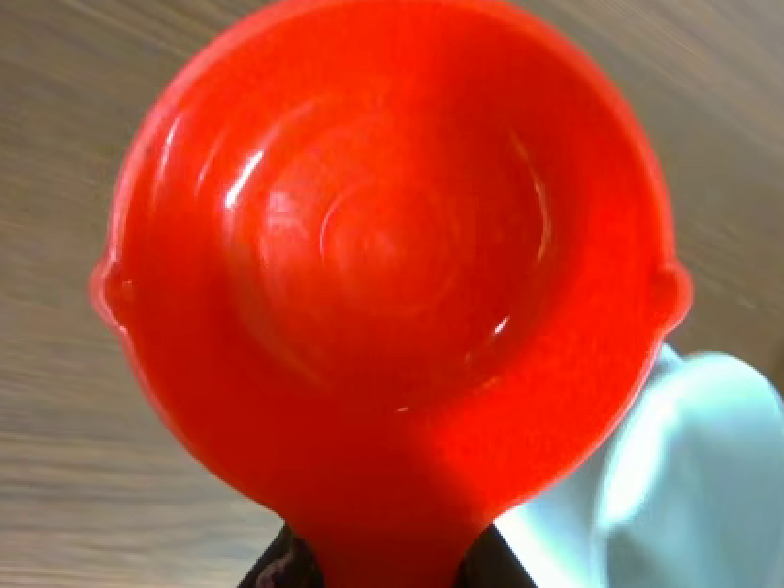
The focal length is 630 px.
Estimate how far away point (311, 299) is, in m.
0.09
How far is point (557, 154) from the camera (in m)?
0.09
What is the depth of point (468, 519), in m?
0.08
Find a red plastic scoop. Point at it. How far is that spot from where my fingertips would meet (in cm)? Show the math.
Where the fingertips would meet: pixel (396, 536), depth ≈ 9.5 cm
Red plastic scoop: pixel (391, 292), depth ≈ 9.3 cm
Ahead = object depth − fingertip depth = 9.3 − 9.5 = -0.2 cm
Right of the fingertips ≈ -0.1 cm
Down from the fingertips ≈ -3.7 cm
Distance = √(ahead² + right² + down²) = √((-0.2)² + (-0.1)² + (-3.7)²) = 3.7 cm
